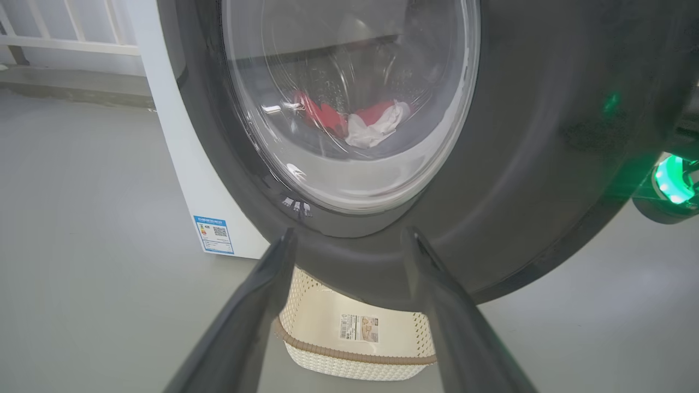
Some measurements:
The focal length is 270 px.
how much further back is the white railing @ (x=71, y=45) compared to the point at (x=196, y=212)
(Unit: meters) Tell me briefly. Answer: About 0.447 meters.
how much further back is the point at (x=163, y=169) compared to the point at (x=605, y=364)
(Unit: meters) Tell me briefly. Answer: About 0.347 meters.
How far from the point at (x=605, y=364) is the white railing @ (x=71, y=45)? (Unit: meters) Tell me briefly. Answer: Roughly 1.922 meters.
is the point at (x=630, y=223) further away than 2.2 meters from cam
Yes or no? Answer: no
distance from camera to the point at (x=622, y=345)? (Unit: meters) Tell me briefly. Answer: About 0.535 meters.
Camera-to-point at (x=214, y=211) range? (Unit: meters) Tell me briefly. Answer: Estimated at 0.518 meters.
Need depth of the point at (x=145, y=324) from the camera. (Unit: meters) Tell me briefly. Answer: Roughly 0.484 meters.
